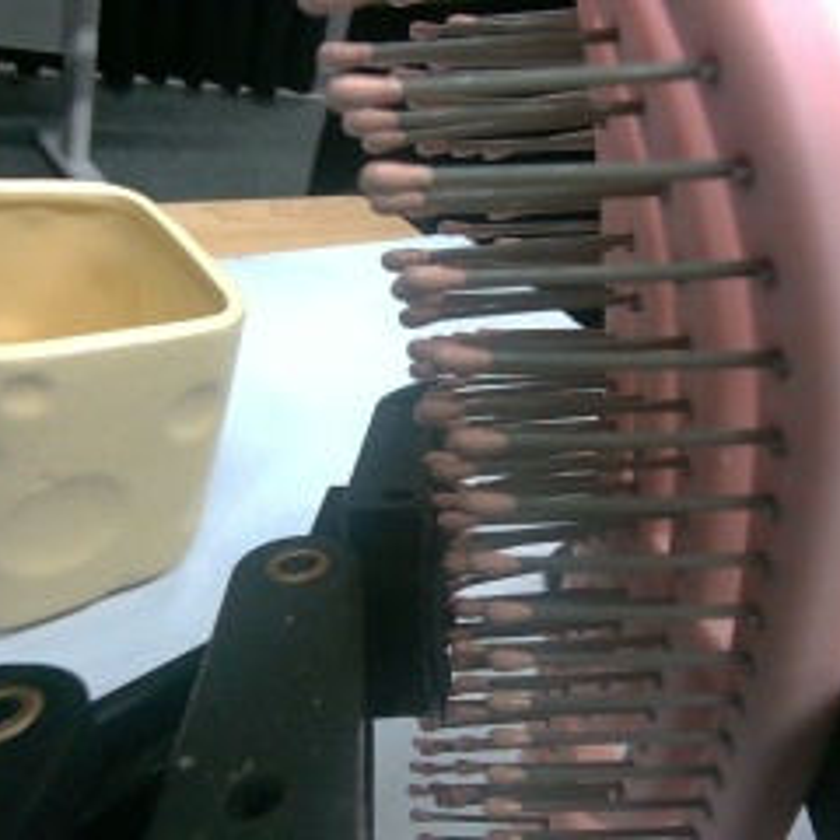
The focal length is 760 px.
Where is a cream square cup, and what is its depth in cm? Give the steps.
Position in the image: (43, 309)
Edge pixels: (30, 183), (80, 604)
Size in the image = √((80 − 30)² + (604 − 183)²) = 424 px
Physical size ≈ 13.0 cm
Depth = focal length × physical size ÷ size in the image = 760 × 13.0 ÷ 424 = 23.3 cm
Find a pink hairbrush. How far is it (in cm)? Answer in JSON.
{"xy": [775, 246], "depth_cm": 5.4}
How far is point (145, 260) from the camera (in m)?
0.247
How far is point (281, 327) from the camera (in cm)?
41.5
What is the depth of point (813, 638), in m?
0.063
